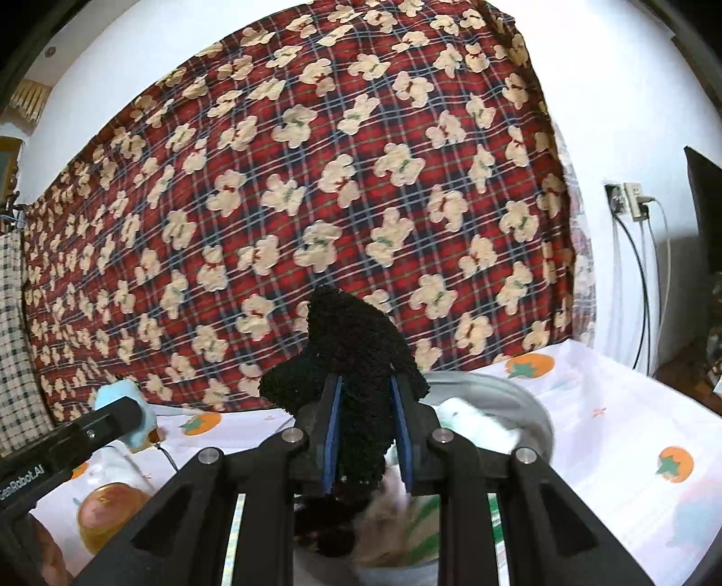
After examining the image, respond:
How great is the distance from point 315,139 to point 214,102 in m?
0.25

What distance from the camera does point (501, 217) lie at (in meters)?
0.41

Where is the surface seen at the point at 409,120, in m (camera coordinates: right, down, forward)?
(0.071, -0.299, 0.355)

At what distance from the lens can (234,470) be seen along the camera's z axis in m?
0.07

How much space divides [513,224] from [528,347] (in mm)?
225

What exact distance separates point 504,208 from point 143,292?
2.226 feet

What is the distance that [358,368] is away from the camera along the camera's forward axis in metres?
0.12

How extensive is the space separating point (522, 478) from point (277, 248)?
40.6cm

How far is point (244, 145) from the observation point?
359mm

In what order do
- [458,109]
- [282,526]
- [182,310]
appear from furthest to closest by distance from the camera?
[182,310], [458,109], [282,526]

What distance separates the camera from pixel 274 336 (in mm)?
426

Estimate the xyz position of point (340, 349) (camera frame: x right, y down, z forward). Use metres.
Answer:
(-0.011, 0.018, 0.132)

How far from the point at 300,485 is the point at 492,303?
444 millimetres

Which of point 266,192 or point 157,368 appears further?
point 157,368

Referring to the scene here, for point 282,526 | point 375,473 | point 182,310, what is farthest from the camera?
point 182,310

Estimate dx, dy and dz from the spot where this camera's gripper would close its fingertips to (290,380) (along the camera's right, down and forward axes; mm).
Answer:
(-42, 2, 18)

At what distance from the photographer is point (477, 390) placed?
30.5 cm

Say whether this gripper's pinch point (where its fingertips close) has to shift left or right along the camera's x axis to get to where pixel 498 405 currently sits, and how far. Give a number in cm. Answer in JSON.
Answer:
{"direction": "right", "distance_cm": 15.2}

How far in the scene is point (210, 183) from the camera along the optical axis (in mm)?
371

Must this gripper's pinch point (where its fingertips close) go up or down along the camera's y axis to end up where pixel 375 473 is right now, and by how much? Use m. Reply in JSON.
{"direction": "down", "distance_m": 0.033}

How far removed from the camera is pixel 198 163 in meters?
0.36

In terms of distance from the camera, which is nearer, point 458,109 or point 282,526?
point 282,526

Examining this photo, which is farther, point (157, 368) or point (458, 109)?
point (157, 368)

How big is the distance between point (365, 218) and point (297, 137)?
18.0cm

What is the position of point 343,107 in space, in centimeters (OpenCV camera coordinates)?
(-3.4, -33.0, 36.0)

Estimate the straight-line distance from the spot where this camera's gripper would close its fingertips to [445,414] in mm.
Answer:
192

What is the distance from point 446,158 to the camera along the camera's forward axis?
1.229 ft
